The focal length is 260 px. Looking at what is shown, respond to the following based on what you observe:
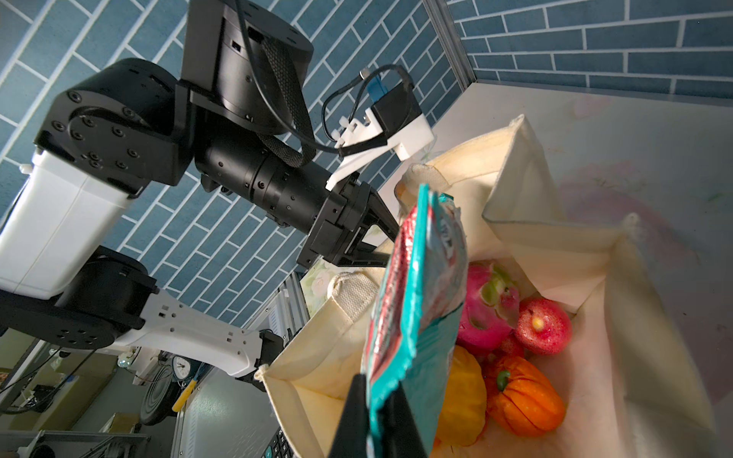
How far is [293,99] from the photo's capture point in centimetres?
16.2

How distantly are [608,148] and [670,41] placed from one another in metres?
0.138

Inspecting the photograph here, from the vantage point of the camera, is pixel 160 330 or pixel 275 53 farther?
pixel 160 330

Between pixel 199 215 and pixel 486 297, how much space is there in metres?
0.650

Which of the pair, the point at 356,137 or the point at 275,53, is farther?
the point at 356,137

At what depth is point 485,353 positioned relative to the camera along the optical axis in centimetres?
27.5

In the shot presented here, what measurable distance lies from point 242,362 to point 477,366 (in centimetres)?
36.7

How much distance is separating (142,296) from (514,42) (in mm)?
780

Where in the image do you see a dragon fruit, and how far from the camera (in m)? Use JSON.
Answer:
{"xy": [488, 309], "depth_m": 0.253}

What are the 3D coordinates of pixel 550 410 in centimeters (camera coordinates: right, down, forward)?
(15.6, 14.0, 22.5)

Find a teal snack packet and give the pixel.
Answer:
(420, 297)

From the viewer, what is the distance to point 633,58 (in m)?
0.402

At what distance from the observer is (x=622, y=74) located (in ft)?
1.416

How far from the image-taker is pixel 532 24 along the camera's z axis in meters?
0.484

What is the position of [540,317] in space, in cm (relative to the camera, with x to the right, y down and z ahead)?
(17.2, 7.5, 26.5)

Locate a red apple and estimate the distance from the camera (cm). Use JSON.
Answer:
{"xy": [543, 324], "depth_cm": 26.2}

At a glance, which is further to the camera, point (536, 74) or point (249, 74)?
point (536, 74)

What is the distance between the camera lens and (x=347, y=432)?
0.211ft

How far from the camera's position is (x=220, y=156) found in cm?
18.1

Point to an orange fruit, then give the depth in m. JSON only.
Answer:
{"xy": [523, 396], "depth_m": 0.233}

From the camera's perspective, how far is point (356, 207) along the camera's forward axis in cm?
19.7
